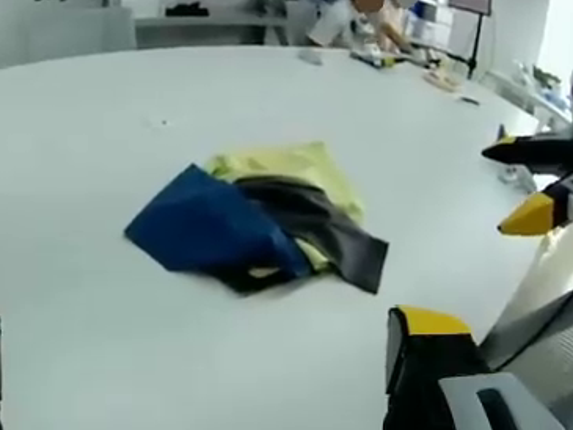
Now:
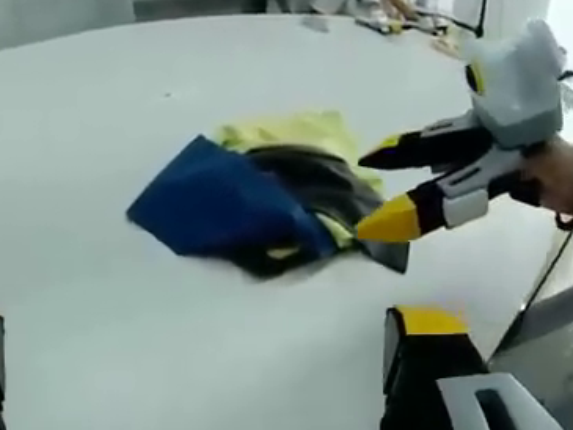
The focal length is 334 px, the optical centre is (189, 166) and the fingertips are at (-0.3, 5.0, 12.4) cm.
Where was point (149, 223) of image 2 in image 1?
[144, 241]
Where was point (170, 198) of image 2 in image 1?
[163, 220]
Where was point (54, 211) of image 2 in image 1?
[55, 226]
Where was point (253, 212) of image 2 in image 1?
[238, 236]
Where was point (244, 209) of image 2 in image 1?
[229, 232]
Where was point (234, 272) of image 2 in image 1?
[219, 288]
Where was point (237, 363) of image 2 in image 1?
[219, 368]
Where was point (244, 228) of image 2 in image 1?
[229, 249]
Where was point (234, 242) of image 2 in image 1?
[220, 262]
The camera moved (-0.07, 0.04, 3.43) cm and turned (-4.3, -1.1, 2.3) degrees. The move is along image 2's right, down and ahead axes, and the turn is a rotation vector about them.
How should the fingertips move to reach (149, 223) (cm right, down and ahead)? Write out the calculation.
Same point in image 1: (144, 241)
Lens distortion: small
Corrected for the turn = (144, 241) rotated by (4.3, 1.1, -2.3) degrees = (154, 217)
Shift in y = 217 - 223 = -6 px, too small to triangulate
Depth ≈ 32.8 cm
Right of the camera = (x - centre x) · depth / focal length = (149 - 189) · 32.8 / 334 = -3.9 cm
Down from the camera = (y - centre y) · depth / focal length = (223 - 166) · 32.8 / 334 = 5.6 cm
Offset = (right, down, depth) - fingertips = (-3.9, 5.6, 32.8) - (-0.3, 5.0, 12.4) = (-3.6, 0.6, 20.4) cm
Between the fingers? no
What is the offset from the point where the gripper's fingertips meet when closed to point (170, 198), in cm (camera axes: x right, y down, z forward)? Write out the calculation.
Same point in image 1: (163, 220)
Lens distortion: small
Corrected for the turn = (163, 220) rotated by (4.3, 1.1, -2.3) degrees = (171, 195)
Shift in y = 195 - 198 = -3 px, too small to triangulate
Depth ≈ 33.0 cm
Right of the camera = (x - centre x) · depth / focal length = (170 - 189) · 33.0 / 334 = -1.9 cm
Down from the camera = (y - centre y) · depth / focal length = (198 - 166) · 33.0 / 334 = 3.2 cm
Offset = (right, down, depth) - fingertips = (-1.9, 3.2, 33.0) - (-0.3, 5.0, 12.4) = (-1.6, -1.8, 20.6) cm
Between the fingers? no
